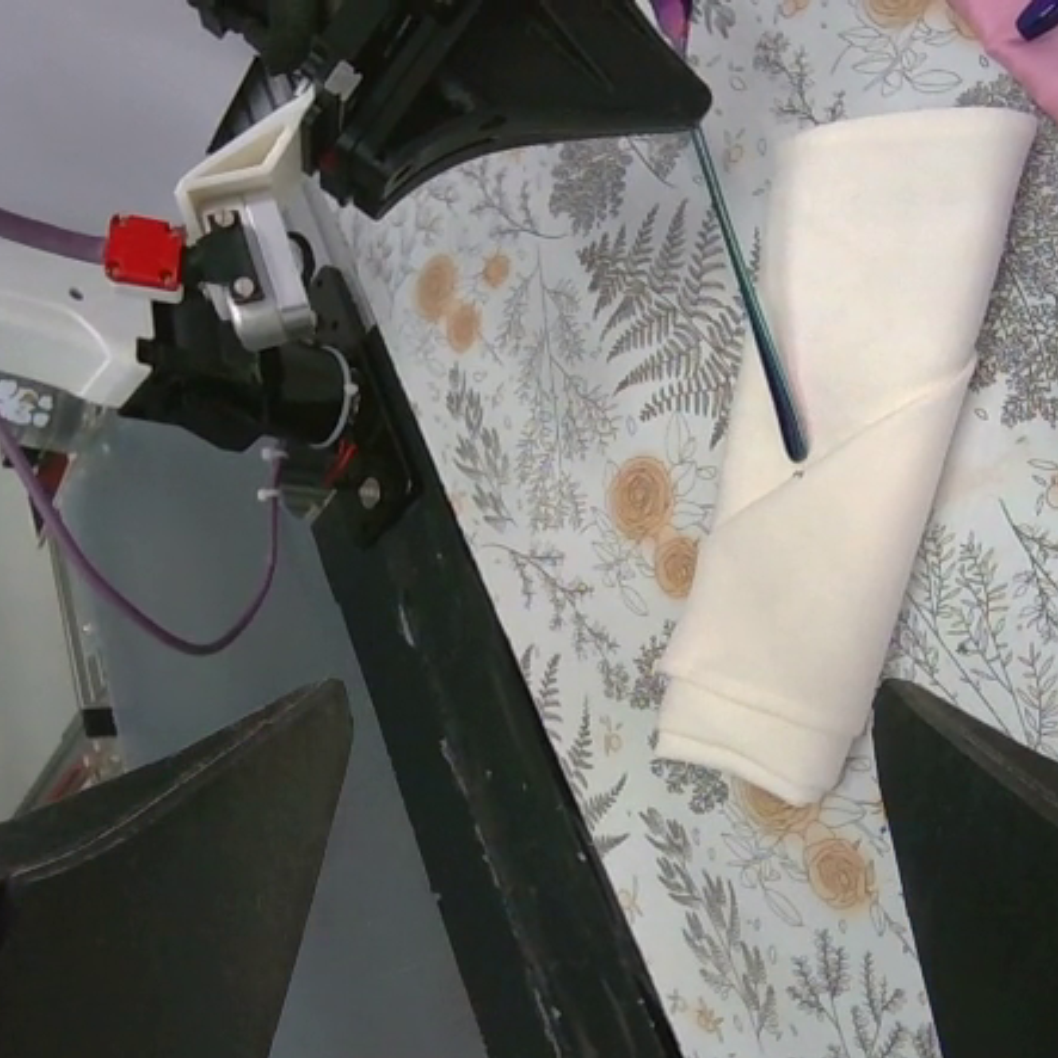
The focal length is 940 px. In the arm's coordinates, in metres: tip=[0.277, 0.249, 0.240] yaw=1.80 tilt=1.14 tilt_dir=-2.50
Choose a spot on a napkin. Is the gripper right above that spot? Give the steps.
Napkin: pixel (889, 204)
Spot straight below the gripper: (1051, 696)
Offset right in the picture ~ -0.033 m
Offset up in the picture ~ 0.170 m
Picture right, in the arm's axes = (cos(yaw), sin(yaw)) = (cos(1.80), sin(1.80)) = (-0.227, 0.974)
Picture up, in the arm's axes = (-sin(yaw), cos(yaw)) = (-0.974, -0.227)
Move = offset right * picture right + offset up * picture up = -0.033 * (-0.227, 0.974) + 0.170 * (-0.974, -0.227) = (-0.158, -0.071) m
Goal = tip + move = (0.277, 0.249) + (-0.158, -0.071) = (0.119, 0.178) m
Length of the move = sqrt((-0.158)**2 + (-0.071)**2) = 0.173 m
Lined up (within 0.02 m)? 0.173 >= 0.02, so no
